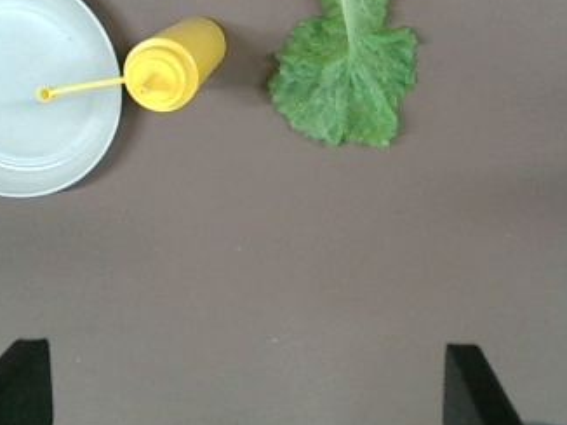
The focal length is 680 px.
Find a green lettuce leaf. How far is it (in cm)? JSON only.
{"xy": [341, 77], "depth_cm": 54.1}
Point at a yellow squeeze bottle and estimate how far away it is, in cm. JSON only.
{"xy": [167, 67], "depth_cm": 41.3}
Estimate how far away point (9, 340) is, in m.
0.642
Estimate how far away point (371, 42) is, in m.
0.534
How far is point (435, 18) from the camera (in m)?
0.543
